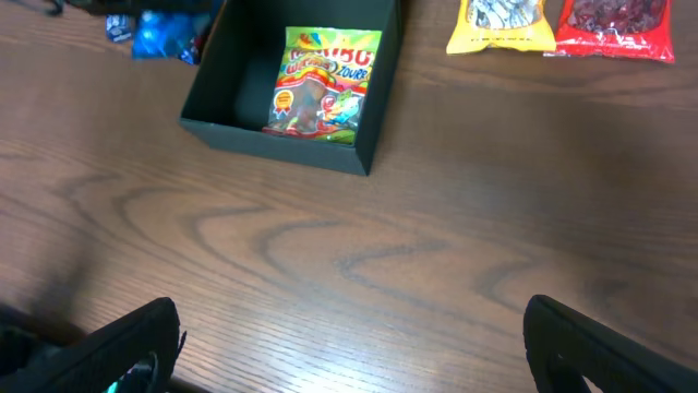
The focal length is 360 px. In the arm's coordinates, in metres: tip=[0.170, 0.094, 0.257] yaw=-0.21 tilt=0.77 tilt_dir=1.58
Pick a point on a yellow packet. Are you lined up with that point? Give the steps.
Yellow packet: pixel (500, 23)
Where the gripper would land, going straight down: (403, 314)
Error right in the picture ≈ 0.120 m
Error up in the picture ≈ 0.305 m
Picture right, in the arm's axes = (cos(yaw), sin(yaw)) = (cos(-0.21), sin(-0.21)) = (0.978, -0.208)
Picture up, in the arm's axes = (-sin(yaw), cos(yaw)) = (0.208, 0.978)
Move = error right × picture right + error up × picture up = 0.120 × (0.978, -0.208) + 0.305 × (0.208, 0.978) = (0.181, 0.273) m
Target = tip + move = (0.170, 0.094) + (0.181, 0.273) = (0.351, 0.367) m
Length of the move = √(0.181² + 0.273²) = 0.328 m
Lined up (within 0.02 m)? 0.328 ≥ 0.02, so no
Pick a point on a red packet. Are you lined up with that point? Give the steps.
Red packet: pixel (609, 27)
Where the gripper would land, going straight down: (403, 314)
Error right in the picture ≈ 0.224 m
Error up in the picture ≈ 0.283 m
Picture right, in the arm's axes = (cos(yaw), sin(yaw)) = (cos(-0.21), sin(-0.21)) = (0.978, -0.208)
Picture up, in the arm's axes = (-sin(yaw), cos(yaw)) = (0.208, 0.978)
Move = error right × picture right + error up × picture up = 0.224 × (0.978, -0.208) + 0.283 × (0.208, 0.978) = (0.278, 0.230) m
Target = tip + move = (0.170, 0.094) + (0.278, 0.230) = (0.448, 0.324) m
Length of the move = √(0.278² + 0.230²) = 0.361 m
Lined up (within 0.02 m)? 0.361 ≥ 0.02, so no
